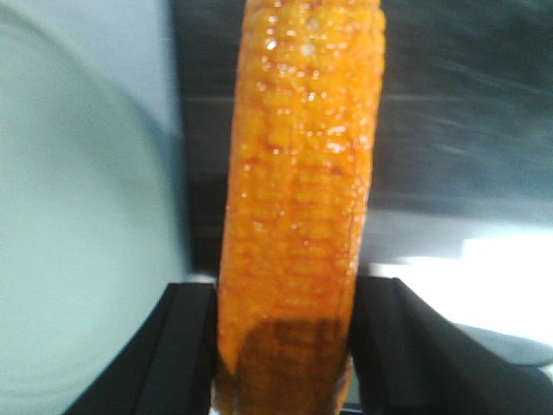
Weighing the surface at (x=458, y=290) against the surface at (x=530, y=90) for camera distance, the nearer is the surface at (x=530, y=90).
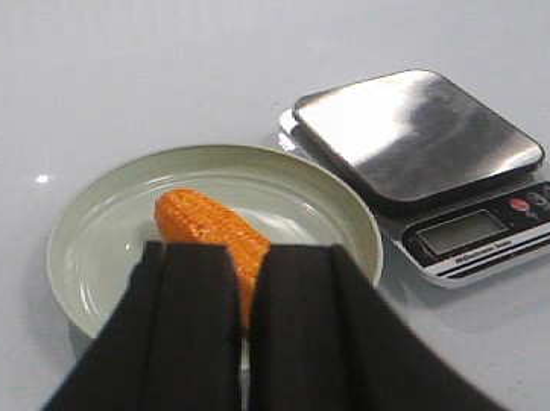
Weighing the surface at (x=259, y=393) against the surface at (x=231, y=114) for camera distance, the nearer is the surface at (x=259, y=393).
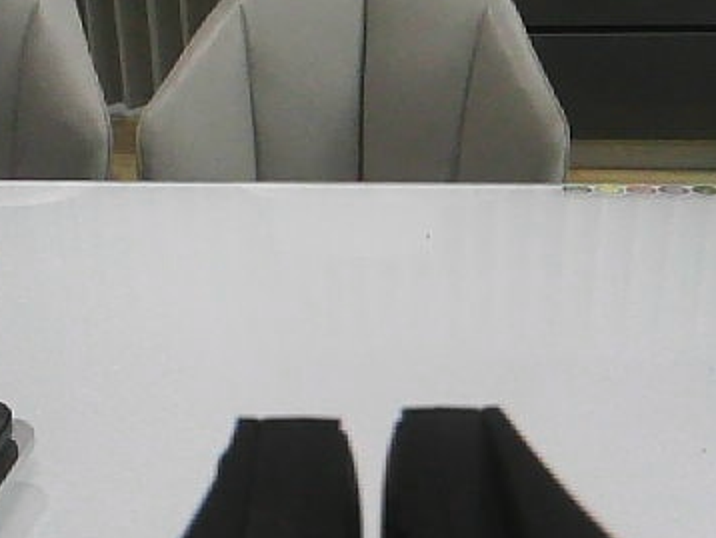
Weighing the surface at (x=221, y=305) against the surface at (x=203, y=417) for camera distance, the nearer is the surface at (x=203, y=417).
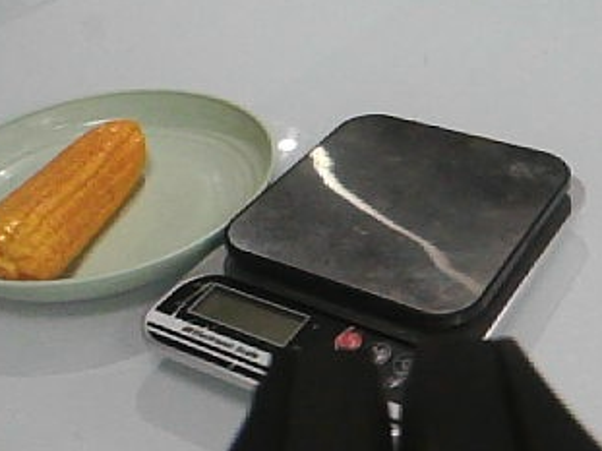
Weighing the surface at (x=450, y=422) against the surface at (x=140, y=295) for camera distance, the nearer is the surface at (x=450, y=422).
